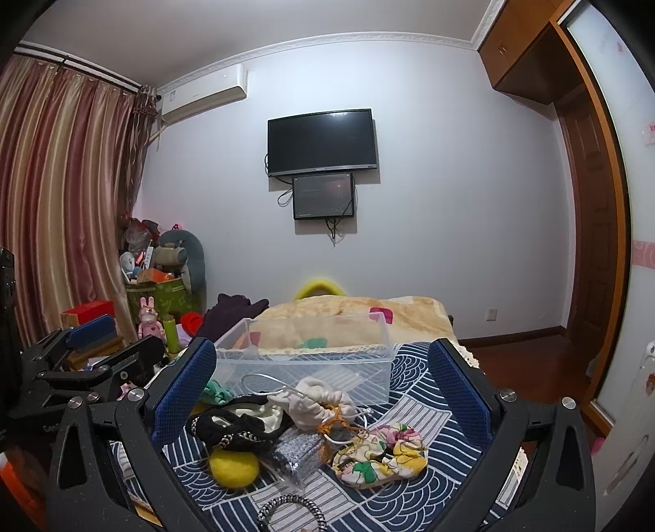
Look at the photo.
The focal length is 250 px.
(1) please estimate depth for the floral scrunchie at pixel column 381, row 456
Options: 0.63 metres | 0.34 metres | 0.19 metres
Solution: 0.19 metres
(2) I'd like to know which is nearer the camera: the point at column 324, row 438 or the point at column 484, row 118.
Options: the point at column 484, row 118 | the point at column 324, row 438
Solution: the point at column 324, row 438
(3) I need to know which is nearer the camera, the point at column 261, row 424 or the point at column 318, row 108.
Options: the point at column 318, row 108 | the point at column 261, row 424
Solution: the point at column 261, row 424
